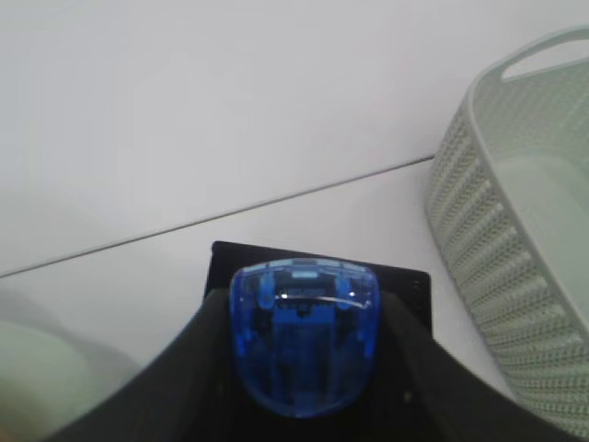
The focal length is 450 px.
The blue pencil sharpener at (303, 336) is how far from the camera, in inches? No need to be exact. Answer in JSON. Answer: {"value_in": 4}
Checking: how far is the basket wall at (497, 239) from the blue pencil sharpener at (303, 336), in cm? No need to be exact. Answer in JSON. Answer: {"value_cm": 13}
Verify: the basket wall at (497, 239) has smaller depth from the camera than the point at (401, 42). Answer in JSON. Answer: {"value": true}
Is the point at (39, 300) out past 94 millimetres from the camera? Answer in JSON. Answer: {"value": true}
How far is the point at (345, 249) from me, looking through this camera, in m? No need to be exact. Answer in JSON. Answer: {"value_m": 0.26}
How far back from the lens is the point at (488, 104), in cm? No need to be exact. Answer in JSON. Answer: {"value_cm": 24}
